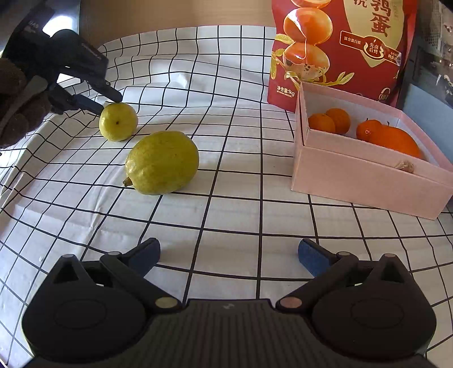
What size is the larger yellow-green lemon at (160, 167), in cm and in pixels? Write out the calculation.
Physical size: about 5.5 cm
Endpoints: (160, 194), (162, 131)
Apparent size = sqrt((162 - 160)^2 + (194 - 131)^2) = 63 px
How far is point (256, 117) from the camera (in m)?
0.331
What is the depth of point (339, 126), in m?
0.272
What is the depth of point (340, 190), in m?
0.182
